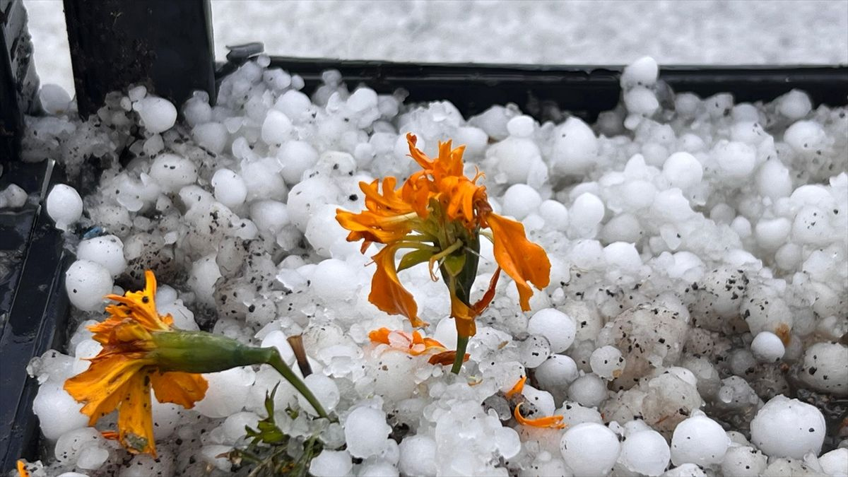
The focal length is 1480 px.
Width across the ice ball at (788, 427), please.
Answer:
1.2 centimeters.
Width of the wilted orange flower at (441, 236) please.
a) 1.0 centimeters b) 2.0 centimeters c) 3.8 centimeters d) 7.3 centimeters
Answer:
c
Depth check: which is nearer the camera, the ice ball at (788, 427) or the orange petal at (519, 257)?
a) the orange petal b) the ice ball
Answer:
a
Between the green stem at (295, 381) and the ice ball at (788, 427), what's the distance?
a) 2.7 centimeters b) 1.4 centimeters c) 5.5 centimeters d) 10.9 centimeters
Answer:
d
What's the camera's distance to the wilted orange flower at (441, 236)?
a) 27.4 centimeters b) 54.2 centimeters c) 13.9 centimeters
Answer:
a
